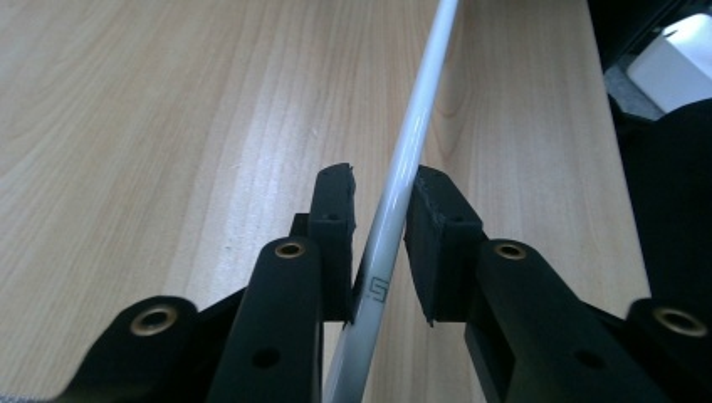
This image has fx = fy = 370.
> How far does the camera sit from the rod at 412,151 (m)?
0.105 m.
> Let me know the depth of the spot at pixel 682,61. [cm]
98.4 cm.
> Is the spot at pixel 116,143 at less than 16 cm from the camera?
No.
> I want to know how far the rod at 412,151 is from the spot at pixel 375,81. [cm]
12.9 cm.
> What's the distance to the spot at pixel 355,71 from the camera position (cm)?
22.2 cm.
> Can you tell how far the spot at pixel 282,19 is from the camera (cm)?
23.7 cm.
